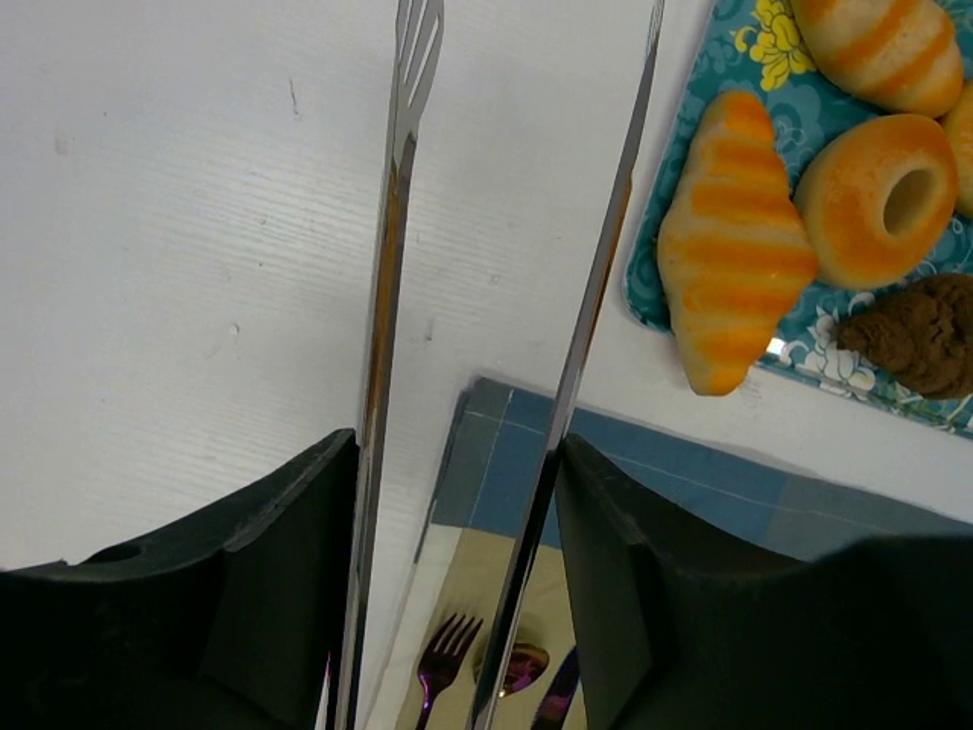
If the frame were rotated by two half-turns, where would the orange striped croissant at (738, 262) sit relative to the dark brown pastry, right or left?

left

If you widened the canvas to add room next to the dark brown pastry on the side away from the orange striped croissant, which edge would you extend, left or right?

right

